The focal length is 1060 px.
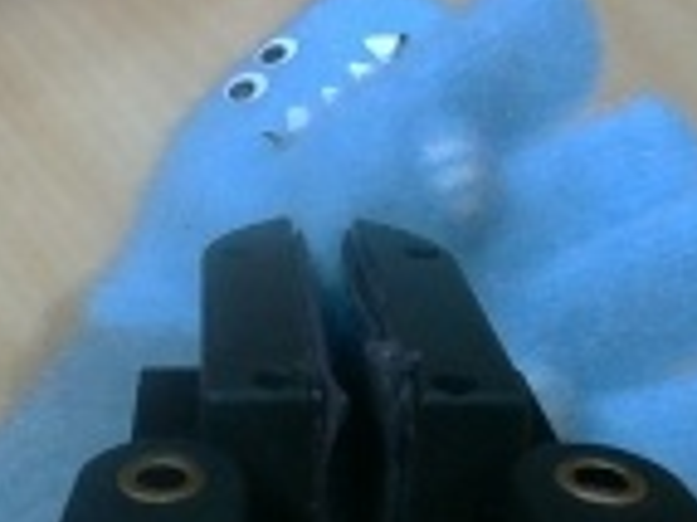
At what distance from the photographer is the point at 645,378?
0.128 metres

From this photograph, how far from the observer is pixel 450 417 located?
0.249 feet

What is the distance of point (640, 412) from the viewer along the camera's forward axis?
12.7 centimetres

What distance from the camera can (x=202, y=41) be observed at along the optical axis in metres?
0.276

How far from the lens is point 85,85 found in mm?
266
